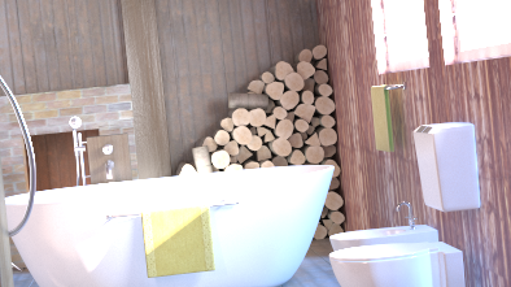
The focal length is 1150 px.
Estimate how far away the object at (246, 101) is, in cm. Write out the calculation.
Edges: (228, 102), (270, 102)
Physical size ≈ 32.0 cm
Size in pixels = 270 - 228 = 42 px
Distance = focal length * physical size / size in pixels = 1150 * 32.0 / 42 = 876.2 cm
